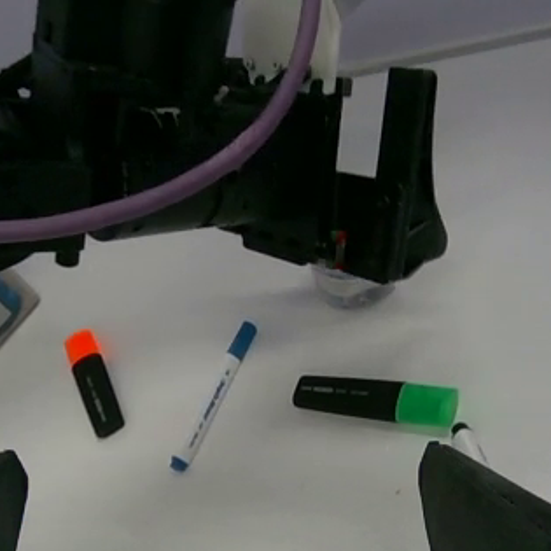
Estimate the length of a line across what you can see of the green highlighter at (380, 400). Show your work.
Real size ≈ 10.5 cm
Opposite edges: (295, 391), (457, 409)
Apparent size = √((457 - 295)² + (409 - 391)²) = 163 px
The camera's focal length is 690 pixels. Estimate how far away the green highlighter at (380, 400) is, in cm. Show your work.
Distance = focal length × real size / apparent size = 690 × 10.5 / 163 = 44.4 cm
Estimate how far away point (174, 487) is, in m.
0.469
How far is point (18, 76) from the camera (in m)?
0.277
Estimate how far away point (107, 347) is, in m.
0.572
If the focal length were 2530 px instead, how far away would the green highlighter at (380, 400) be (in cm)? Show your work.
Distance = focal length × real size / apparent size = 2530 × 10.5 / 163 = 163.0 cm
